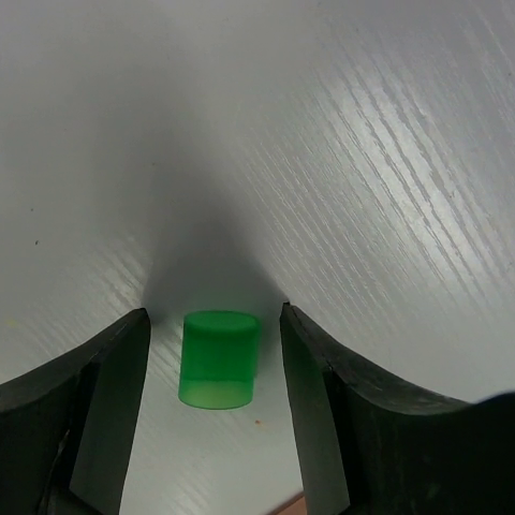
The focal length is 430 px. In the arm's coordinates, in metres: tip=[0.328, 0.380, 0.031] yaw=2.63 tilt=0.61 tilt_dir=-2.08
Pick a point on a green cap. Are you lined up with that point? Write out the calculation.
Green cap: at (219, 338)
Going straight down, the gripper lands at: (214, 315)
Error right in the image ~ 0.002 m
Error up in the image ~ -0.003 m
Image right, in the arm's axes = (cos(yaw), sin(yaw)) = (cos(2.63), sin(2.63)) = (-0.872, 0.490)
Image up, in the arm's axes = (-sin(yaw), cos(yaw)) = (-0.490, -0.872)
Move = error right * image right + error up * image up = 0.002 * (-0.872, 0.490) + (-0.003) * (-0.490, -0.872) = (0.000, 0.004) m
Target = tip + move = (0.328, 0.380) + (0.000, 0.004) = (0.328, 0.384) m
Distance to move = sqrt(0.000**2 + 0.004**2) = 0.004 m
Lined up (within 0.02 m)? 0.004 < 0.02, so yes
